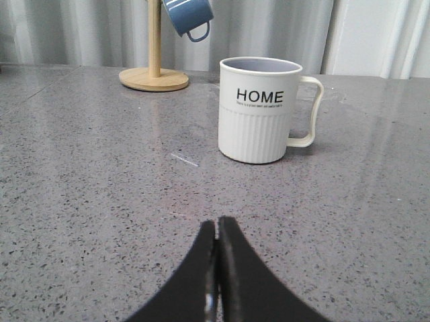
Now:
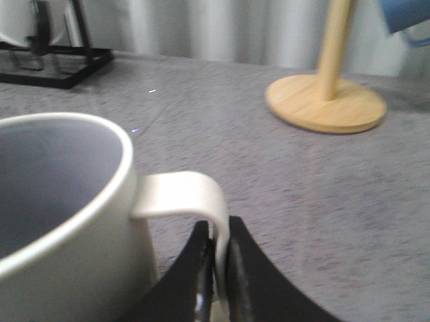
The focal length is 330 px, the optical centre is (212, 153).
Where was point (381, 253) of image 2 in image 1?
[168, 122]
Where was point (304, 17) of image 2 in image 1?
[143, 35]
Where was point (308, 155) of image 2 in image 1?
[141, 99]
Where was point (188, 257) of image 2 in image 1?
on the gripper
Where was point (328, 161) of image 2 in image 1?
[152, 100]
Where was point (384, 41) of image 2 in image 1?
[196, 50]
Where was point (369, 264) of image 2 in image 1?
[160, 125]
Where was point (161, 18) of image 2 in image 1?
[39, 36]
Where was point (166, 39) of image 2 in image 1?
[44, 52]
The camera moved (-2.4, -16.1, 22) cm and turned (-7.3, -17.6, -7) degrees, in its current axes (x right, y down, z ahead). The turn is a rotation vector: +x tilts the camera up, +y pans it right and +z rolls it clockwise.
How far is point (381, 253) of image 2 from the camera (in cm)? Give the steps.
In image 1: (168, 122)
Lens distortion: small
Without the rotation = (168, 122) rotated by (7.3, 17.6, 7) degrees = (277, 79)
Disparity in y = 79 − 253 = -174 px
Pixels from centre = 79 − 153 = -74 px
Depth = (focal length × move down − pixels from centre × move ahead) / disparity = (330 × (-16.1) − (-74) × 22) / (-174) = (-5313 − (-1628)) / (-174) = -3685 / (-174) = 21.2 cm
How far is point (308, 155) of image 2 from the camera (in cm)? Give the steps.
In image 1: (141, 99)
Lens distortion: small
Without the rotation = (141, 99) rotated by (7.3, 17.6, 7) degrees = (253, 53)
Disparity in y = 53 − 155 = -102 px
Pixels from centre = 53 − 153 = -100 px
Depth = (focal length × move down − pixels from centre × move ahead) / disparity = (330 × (-16.1) − (-100) × 22) / (-102) = (-5313 − (-2200)) / (-102) = -3113 / (-102) = 30.5 cm
